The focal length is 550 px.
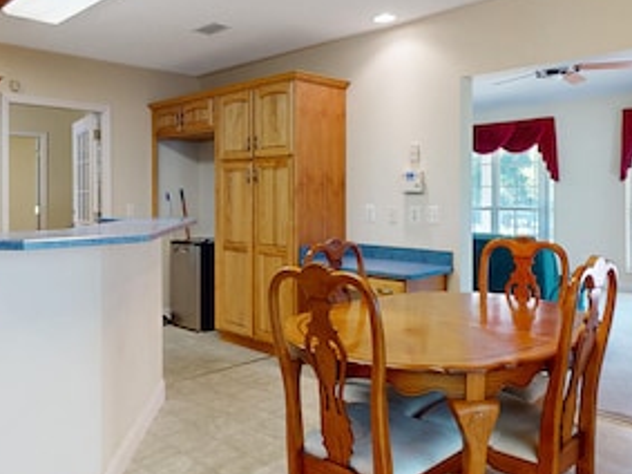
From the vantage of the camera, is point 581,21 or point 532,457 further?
point 581,21

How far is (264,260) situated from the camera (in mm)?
4505

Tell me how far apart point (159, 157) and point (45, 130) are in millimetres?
2027

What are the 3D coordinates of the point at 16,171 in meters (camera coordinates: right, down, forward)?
(-3.71, -0.81, 6.23)

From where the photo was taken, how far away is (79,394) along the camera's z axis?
2093 mm

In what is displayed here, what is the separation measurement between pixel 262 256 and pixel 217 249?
22.0 inches

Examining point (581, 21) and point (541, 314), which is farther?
point (581, 21)

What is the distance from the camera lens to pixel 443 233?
415 cm

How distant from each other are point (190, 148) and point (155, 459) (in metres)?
3.80

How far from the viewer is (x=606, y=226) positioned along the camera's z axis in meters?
8.20

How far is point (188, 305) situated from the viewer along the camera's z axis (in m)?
5.19

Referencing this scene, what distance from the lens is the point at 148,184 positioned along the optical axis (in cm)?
535

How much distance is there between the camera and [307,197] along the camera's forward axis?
4.33 meters

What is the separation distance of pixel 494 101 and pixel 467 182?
452 centimetres

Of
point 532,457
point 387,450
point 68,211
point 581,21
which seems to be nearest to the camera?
point 387,450

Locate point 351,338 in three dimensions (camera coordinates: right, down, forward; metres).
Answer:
(0.10, 0.34, 1.98)

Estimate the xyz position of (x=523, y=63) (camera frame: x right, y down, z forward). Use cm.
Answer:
(126, -111, 372)

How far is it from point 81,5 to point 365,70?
2.27m

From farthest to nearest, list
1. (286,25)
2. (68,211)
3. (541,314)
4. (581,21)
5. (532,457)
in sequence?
(68,211) → (286,25) → (581,21) → (541,314) → (532,457)

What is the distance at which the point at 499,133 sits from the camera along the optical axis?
8.71 meters

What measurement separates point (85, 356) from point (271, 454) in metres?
1.12

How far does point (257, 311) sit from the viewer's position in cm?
452

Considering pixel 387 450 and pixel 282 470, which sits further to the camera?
pixel 282 470
